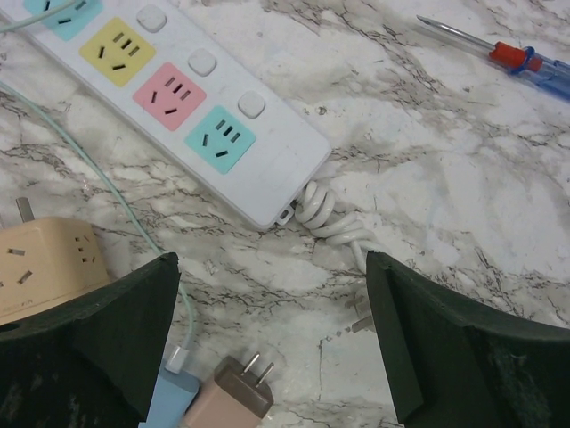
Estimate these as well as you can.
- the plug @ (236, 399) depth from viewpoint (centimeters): 21.9
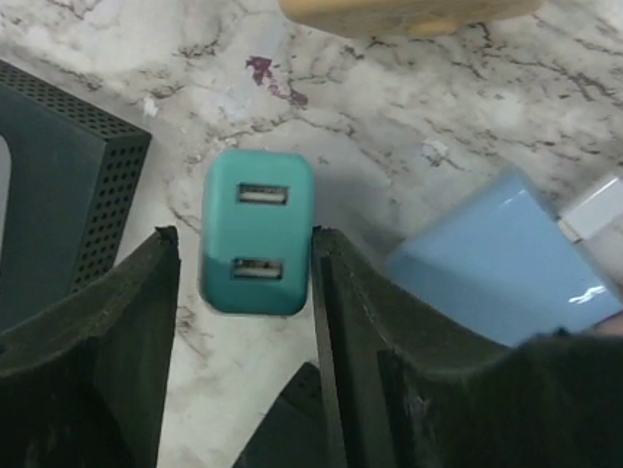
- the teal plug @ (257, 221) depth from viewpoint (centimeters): 13.6
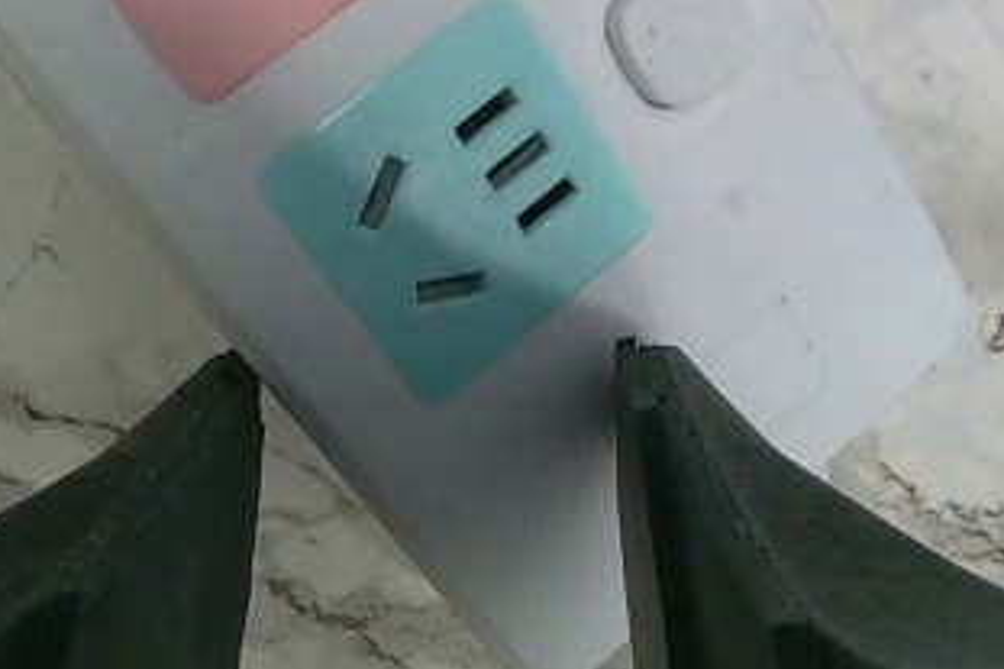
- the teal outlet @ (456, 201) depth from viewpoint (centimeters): 13.6
